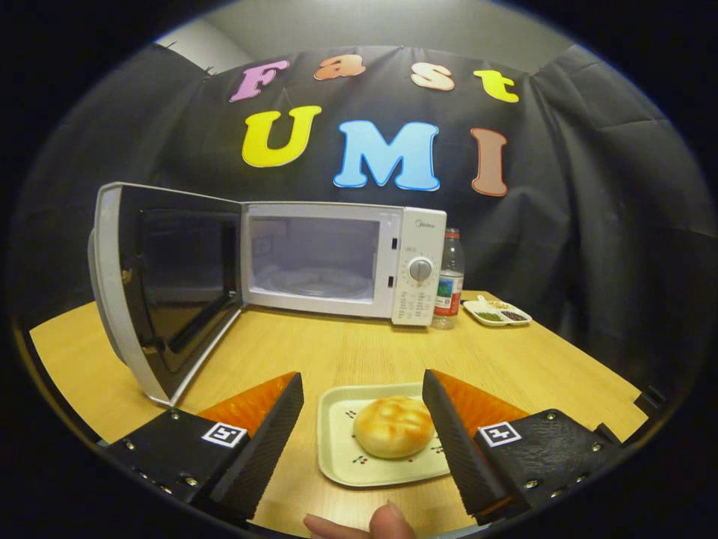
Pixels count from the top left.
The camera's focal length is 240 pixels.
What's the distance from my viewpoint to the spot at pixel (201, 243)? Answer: 0.308m.
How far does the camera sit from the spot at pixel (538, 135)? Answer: 0.625m.
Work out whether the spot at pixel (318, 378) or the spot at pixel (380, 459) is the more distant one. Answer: The spot at pixel (318, 378).
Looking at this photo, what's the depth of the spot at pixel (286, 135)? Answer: 0.726m.
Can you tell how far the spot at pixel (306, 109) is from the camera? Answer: 0.709m.
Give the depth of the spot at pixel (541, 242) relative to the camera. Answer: 0.677m.
